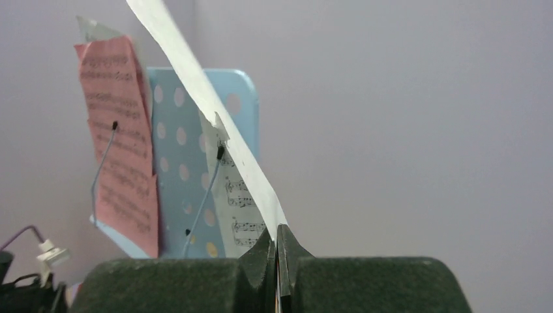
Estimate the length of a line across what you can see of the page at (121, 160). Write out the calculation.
Actual span: about 29.1 cm
Endpoints: (106, 40), (132, 240)
Apparent span = sqrt((132 - 106)^2 + (240 - 40)^2) = 202 px
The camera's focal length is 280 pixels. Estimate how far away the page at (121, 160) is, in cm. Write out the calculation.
Depth = focal length * actual span / apparent span = 280 * 29.1 / 202 = 40.3 cm
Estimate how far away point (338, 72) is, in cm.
61.6
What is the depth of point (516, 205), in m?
0.469
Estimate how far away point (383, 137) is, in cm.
58.4
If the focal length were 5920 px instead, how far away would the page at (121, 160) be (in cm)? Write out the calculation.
Depth = focal length * actual span / apparent span = 5920 * 29.1 / 202 = 852.8 cm
